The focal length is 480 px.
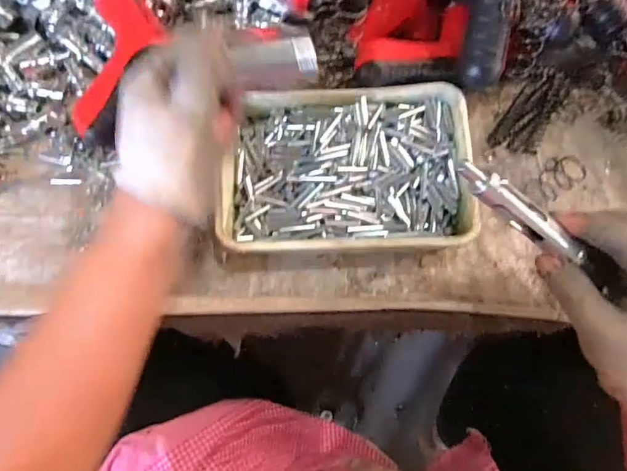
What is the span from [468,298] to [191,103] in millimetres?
260

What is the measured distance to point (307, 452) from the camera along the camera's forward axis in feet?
1.890

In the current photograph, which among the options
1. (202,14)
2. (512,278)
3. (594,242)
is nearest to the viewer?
(594,242)

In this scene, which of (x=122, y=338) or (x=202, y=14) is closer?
(x=122, y=338)

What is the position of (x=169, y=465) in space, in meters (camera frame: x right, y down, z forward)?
(-0.139, 0.223, 0.469)

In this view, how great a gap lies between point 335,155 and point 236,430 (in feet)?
1.057

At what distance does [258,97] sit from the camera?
1.307 ft

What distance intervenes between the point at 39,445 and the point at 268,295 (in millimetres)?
180

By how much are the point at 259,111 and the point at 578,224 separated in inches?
10.01

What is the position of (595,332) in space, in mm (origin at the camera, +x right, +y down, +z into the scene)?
(168, 58, 289)

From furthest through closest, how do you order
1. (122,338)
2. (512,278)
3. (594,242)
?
(512,278), (122,338), (594,242)

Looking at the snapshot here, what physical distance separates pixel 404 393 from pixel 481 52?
707 millimetres

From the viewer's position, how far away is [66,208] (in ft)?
1.383

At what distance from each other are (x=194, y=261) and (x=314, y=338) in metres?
0.586

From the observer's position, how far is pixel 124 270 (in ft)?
0.918

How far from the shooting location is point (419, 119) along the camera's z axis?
0.405 metres

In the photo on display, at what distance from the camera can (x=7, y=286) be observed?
39.8 centimetres

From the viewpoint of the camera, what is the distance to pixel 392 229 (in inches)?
15.55

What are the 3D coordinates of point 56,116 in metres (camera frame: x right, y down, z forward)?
(-0.231, -0.107, 0.437)

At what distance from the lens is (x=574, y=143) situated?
0.429 metres

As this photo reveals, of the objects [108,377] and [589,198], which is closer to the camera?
[108,377]

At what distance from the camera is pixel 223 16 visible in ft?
1.554

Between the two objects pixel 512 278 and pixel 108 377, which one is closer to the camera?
pixel 108 377
